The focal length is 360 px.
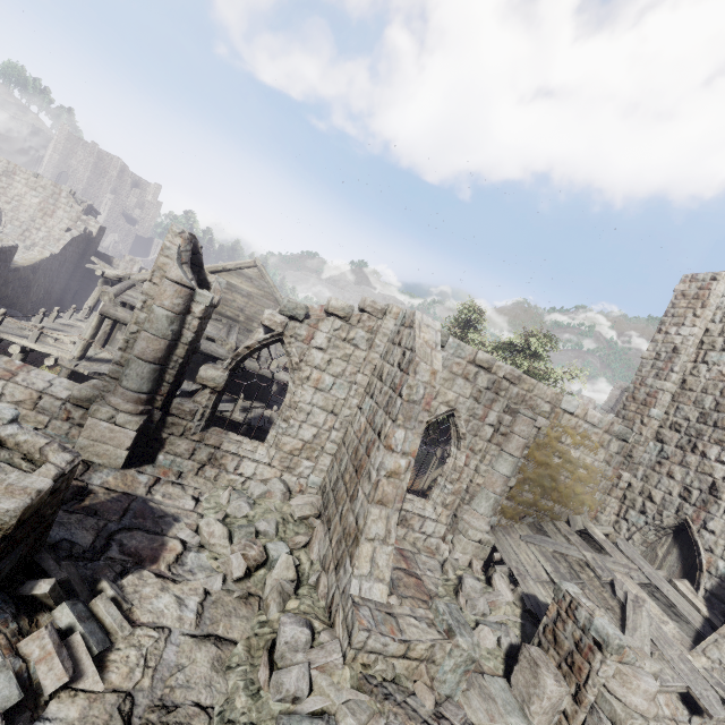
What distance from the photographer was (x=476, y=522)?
10688mm

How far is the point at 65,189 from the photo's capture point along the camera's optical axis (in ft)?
87.0

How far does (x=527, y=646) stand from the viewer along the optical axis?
684 cm

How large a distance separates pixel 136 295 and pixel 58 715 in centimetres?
1363

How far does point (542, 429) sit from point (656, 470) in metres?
4.12

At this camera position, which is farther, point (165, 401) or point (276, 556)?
point (165, 401)

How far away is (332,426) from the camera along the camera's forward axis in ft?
32.1

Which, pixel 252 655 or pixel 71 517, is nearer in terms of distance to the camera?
pixel 252 655

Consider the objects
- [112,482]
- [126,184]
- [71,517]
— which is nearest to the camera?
[71,517]

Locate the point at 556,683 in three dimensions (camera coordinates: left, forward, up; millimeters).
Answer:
(-3324, 6203, -5496)

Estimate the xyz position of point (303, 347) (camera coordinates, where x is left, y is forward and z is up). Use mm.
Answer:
(1519, 9258, 391)

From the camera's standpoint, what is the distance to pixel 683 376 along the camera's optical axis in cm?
1211

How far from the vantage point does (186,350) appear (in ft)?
27.6

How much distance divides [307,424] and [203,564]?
3952 mm

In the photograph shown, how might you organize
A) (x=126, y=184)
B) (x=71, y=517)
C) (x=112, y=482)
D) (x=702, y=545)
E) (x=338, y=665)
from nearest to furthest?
1. (x=338, y=665)
2. (x=71, y=517)
3. (x=112, y=482)
4. (x=702, y=545)
5. (x=126, y=184)

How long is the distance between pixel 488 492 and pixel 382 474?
5.45 m

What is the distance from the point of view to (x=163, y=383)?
838 cm

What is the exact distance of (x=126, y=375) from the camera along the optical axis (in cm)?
792

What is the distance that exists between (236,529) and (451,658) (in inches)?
169

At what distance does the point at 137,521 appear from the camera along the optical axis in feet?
22.2

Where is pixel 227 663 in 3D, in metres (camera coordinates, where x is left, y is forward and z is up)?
(1.87, 5.00, -4.15)

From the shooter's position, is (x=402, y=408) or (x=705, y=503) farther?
(x=705, y=503)

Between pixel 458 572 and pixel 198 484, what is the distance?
7261mm
